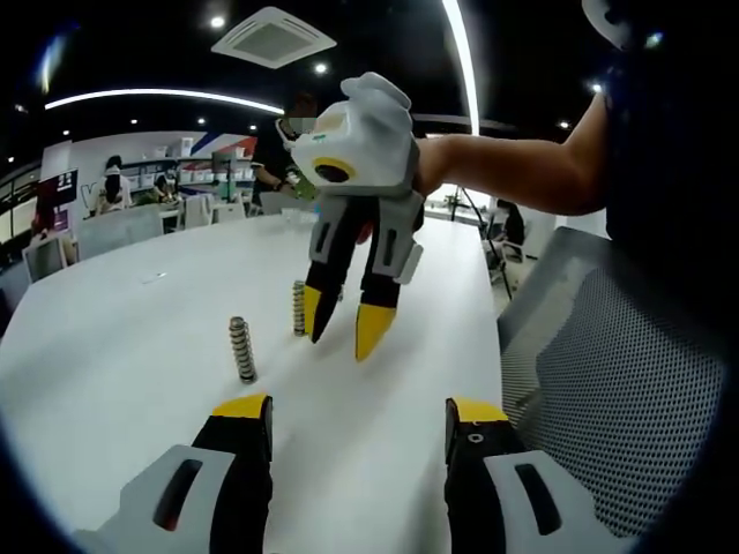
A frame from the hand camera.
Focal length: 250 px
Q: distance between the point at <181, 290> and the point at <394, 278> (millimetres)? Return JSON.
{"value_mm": 358}
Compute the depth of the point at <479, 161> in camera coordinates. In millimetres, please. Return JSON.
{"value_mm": 203}
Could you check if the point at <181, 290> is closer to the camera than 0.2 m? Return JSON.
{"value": false}
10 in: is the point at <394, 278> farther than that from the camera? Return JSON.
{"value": false}
